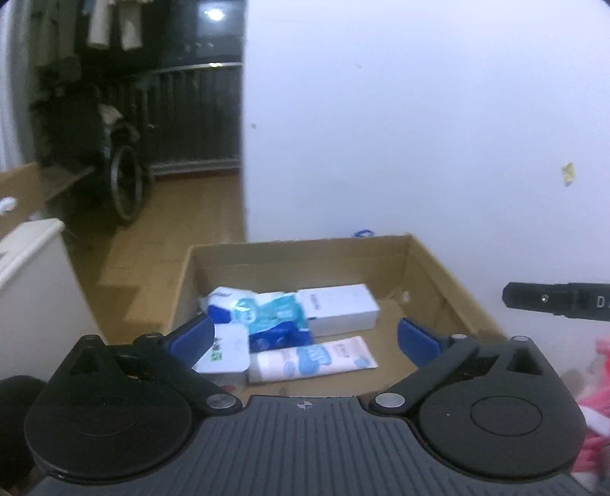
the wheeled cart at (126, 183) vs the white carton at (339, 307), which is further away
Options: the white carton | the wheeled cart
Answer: the wheeled cart
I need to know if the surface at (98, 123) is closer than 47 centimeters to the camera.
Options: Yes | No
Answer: No
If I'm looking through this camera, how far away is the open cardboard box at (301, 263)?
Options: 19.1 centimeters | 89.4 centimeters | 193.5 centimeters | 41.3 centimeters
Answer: 41.3 centimeters
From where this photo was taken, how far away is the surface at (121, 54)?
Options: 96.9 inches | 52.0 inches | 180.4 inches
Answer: 52.0 inches
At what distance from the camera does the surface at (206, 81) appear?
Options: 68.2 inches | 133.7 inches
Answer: 68.2 inches
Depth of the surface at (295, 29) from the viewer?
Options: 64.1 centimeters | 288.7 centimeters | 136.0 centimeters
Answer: 64.1 centimeters
